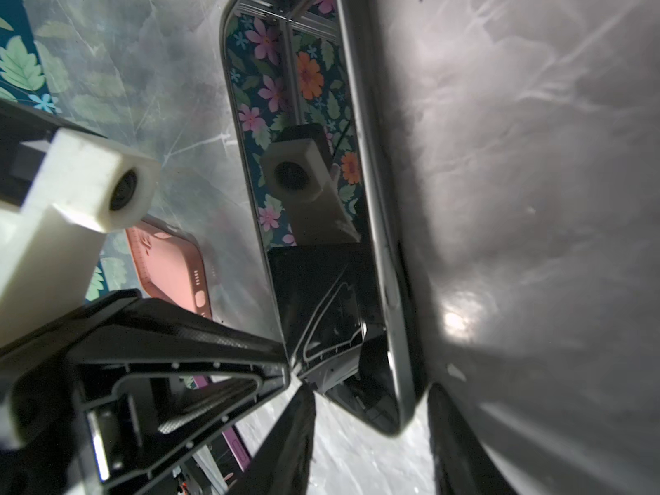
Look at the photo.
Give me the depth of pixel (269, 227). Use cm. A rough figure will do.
12
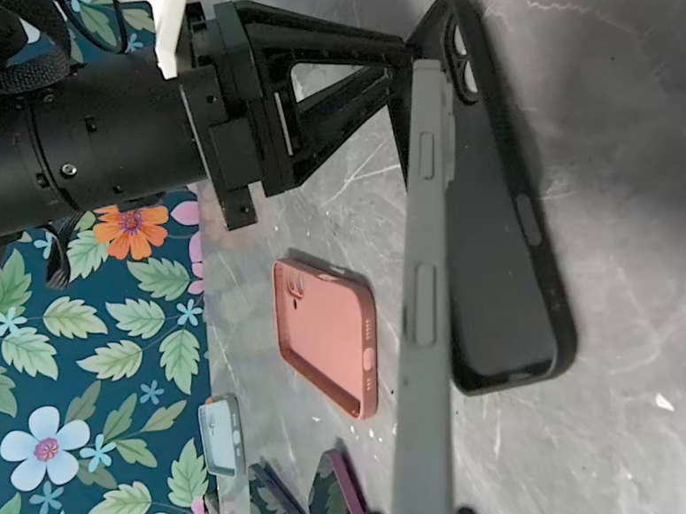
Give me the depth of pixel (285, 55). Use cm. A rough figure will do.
24
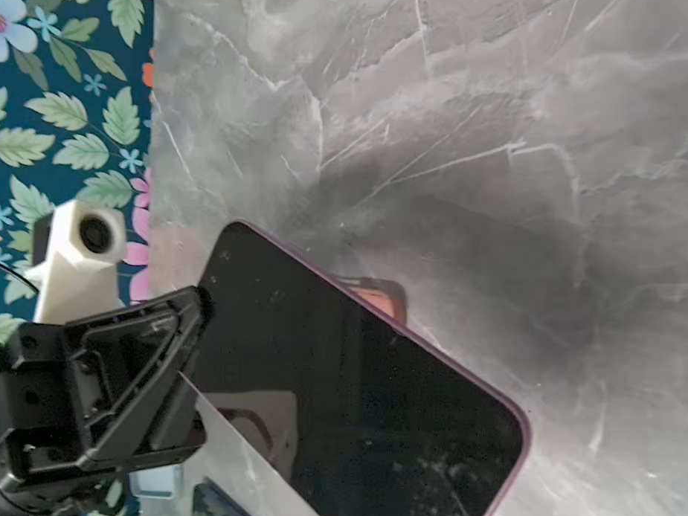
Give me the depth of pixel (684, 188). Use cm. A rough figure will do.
18
